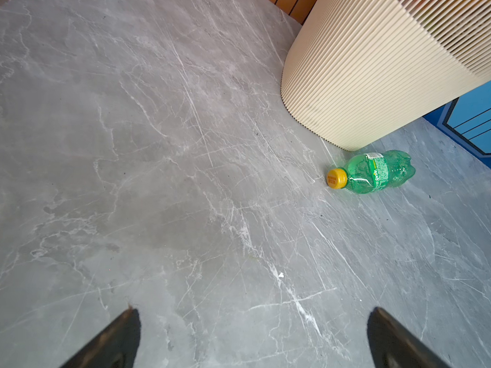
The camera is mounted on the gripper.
Input: Is the cream slatted bin at pixel (x=398, y=44) closer to the image's right edge than to its left edge?
Output: yes
Input: Sideways bump of the green plastic bottle at pixel (x=374, y=171) with the gripper: leading edge is right or left, camera view?
Output: right
